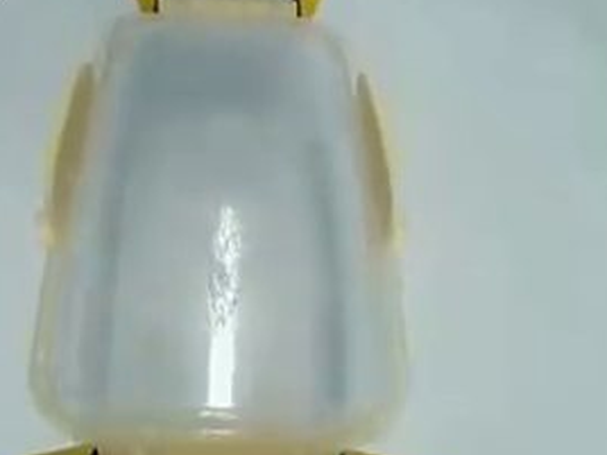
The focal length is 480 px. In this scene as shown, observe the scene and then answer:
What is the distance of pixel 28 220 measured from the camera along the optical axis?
0.208m

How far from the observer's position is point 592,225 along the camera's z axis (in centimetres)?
27.6

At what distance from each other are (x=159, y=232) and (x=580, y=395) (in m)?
0.235

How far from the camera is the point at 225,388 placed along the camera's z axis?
17.2cm

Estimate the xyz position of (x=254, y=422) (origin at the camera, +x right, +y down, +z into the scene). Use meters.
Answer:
(-0.016, 0.073, 0.168)

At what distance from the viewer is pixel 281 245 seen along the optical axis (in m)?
0.202

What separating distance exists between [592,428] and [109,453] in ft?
0.796

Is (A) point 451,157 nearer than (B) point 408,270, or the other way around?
(B) point 408,270

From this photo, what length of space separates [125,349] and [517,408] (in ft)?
0.613

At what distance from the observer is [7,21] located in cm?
27.2

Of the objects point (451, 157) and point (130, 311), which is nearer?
point (130, 311)

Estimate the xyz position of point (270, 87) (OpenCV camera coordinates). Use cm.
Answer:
(-1.5, -7.0, 23.2)

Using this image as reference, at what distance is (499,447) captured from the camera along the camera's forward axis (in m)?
0.200

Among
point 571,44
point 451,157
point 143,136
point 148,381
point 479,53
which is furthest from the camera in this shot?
point 571,44

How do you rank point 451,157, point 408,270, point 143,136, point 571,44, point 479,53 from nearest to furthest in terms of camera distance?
point 143,136 → point 408,270 → point 451,157 → point 479,53 → point 571,44

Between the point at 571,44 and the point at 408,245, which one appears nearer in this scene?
the point at 408,245

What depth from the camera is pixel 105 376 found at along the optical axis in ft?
0.536

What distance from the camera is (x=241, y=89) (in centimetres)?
22.8

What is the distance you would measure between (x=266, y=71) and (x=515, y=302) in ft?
0.585

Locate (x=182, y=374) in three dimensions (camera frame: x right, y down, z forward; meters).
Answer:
(-0.044, 0.056, 0.170)

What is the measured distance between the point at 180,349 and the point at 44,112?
167mm

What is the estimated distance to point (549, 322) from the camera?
0.775 feet

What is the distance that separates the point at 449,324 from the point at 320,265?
0.076 meters
